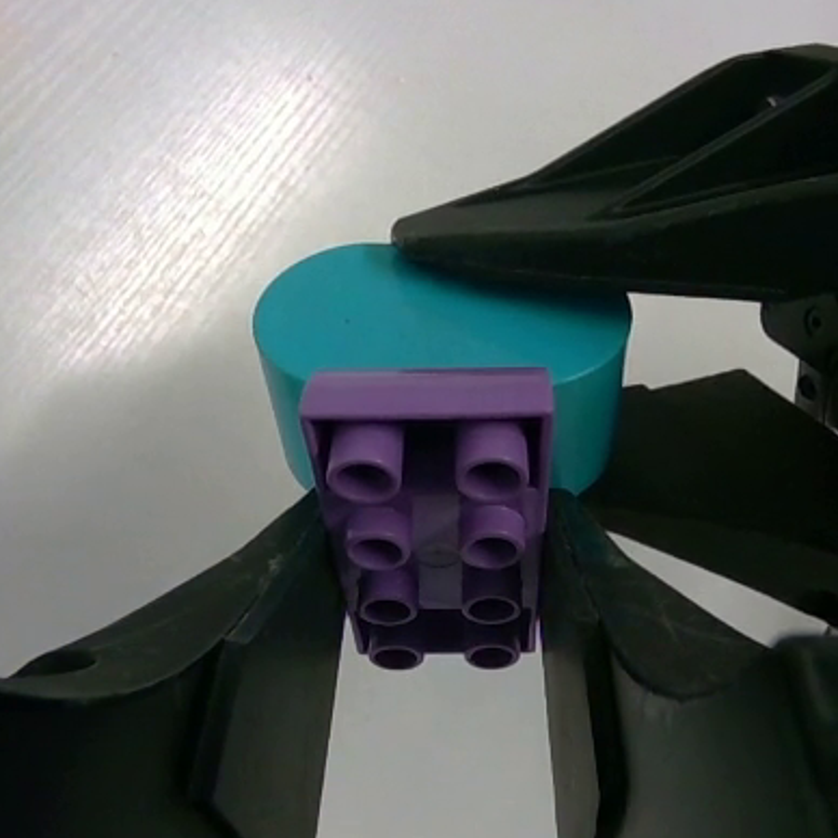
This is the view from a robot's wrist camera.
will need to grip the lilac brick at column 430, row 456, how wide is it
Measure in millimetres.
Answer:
30 mm
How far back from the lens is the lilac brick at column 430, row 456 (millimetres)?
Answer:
111 mm
